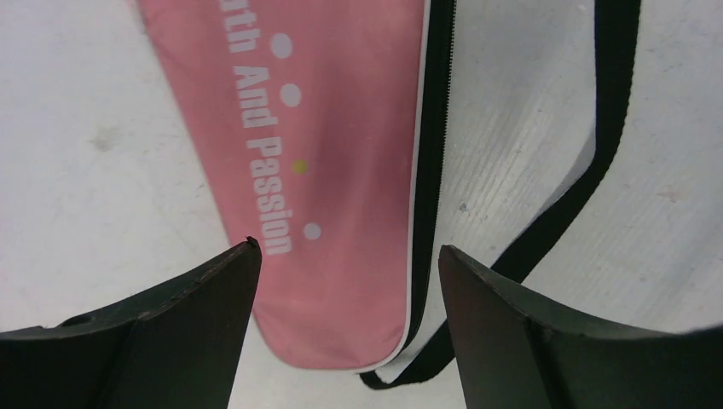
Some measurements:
[request] For alignment with the pink racket cover at [342, 170], what lateral step should the arm take?
[reply] left 0.2 inches
[request] how far away is the pink racket cover at [342, 170] from the camera in this shot
1) 11.8 inches
2) 8.0 inches
[reply] 2
